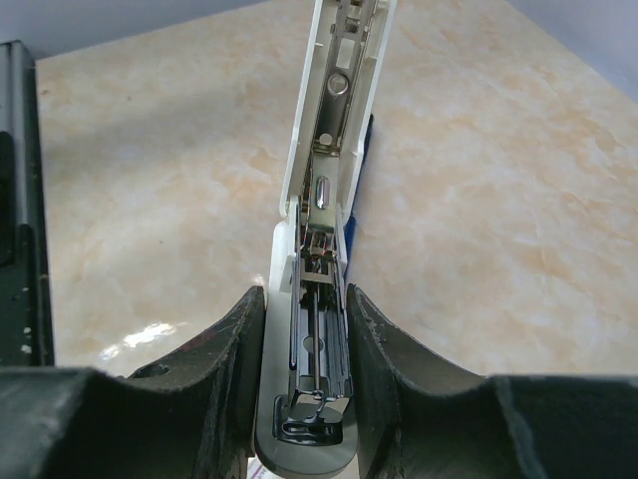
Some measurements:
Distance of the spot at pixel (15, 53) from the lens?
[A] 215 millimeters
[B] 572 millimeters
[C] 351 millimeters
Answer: B
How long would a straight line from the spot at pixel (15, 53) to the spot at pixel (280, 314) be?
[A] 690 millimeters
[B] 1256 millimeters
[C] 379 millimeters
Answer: A
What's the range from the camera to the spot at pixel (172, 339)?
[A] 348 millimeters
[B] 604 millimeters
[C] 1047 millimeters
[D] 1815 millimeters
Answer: A
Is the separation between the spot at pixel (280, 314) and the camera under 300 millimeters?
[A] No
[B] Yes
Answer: B
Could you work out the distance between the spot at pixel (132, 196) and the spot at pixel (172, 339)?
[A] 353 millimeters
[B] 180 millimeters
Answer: B
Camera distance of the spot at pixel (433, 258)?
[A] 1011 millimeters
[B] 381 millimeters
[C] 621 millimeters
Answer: B
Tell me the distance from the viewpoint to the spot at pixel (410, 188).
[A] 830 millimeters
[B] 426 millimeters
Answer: B
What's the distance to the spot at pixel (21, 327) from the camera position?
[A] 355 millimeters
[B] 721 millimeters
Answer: A
